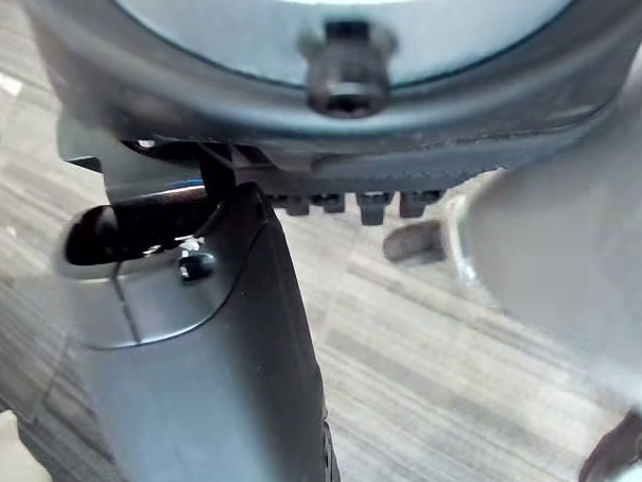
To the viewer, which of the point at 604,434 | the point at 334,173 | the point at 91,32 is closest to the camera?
the point at 91,32

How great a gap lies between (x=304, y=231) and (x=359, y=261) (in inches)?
4.61

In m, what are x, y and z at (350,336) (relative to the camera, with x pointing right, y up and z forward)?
(0.054, -0.171, 0.574)

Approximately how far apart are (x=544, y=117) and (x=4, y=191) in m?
1.048

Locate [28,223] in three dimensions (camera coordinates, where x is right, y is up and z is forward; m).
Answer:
(-0.664, 0.040, 0.727)

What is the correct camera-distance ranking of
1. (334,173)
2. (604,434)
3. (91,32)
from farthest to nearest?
(604,434) > (334,173) > (91,32)

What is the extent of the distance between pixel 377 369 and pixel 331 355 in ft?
0.276

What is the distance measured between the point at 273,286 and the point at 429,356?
1.800 feet

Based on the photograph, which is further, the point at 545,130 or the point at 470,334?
the point at 470,334

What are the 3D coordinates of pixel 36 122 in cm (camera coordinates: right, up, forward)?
(-65.7, 27.3, 73.9)

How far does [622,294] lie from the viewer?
0.381 ft

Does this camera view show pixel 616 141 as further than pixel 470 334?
No

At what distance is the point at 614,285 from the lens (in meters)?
0.117

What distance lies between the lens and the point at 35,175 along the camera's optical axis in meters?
0.731

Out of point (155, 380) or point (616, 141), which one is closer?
point (155, 380)

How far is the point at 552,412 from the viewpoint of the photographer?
0.510 metres

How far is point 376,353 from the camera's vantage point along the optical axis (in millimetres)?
562

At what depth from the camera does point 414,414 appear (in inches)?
21.41

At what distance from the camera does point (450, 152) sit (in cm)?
6.8

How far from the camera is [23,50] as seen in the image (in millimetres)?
757

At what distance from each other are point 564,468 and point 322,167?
0.694 meters

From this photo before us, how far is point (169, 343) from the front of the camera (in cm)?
5.0
